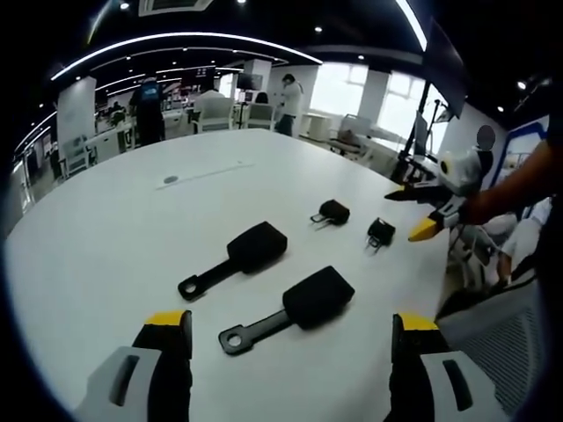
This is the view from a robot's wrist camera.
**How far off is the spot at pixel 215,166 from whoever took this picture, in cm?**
50.3 cm.

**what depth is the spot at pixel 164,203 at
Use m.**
Around 0.327 m.

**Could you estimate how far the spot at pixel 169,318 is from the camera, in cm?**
Around 7.7 cm.

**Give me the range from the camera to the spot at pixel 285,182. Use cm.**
The spot at pixel 285,182 sits about 47.9 cm away.

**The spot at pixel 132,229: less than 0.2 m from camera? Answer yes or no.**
no

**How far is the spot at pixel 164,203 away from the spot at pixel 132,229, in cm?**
About 9.6 cm apart.

